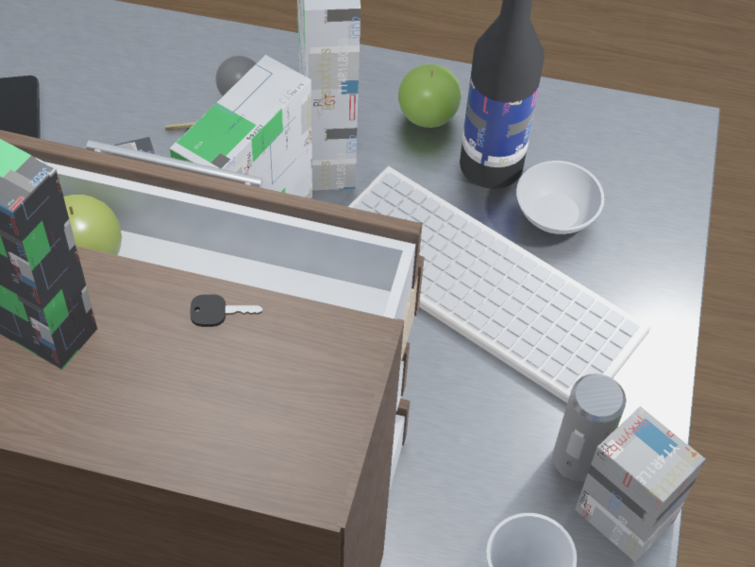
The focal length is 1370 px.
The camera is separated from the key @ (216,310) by 3.2 ft.
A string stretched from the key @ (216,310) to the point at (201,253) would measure 0.5 ft.
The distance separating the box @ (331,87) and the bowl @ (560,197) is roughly 1.0 ft.
